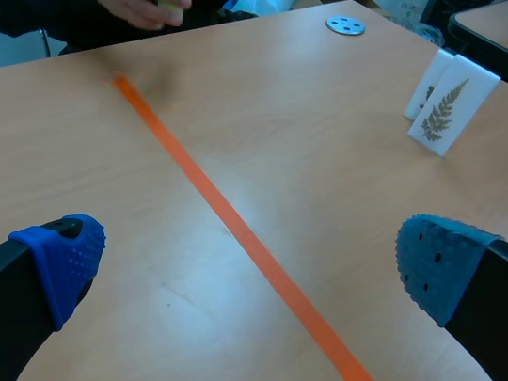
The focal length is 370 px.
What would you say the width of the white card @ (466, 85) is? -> 0.054 m
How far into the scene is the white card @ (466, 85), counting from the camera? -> 0.431 m
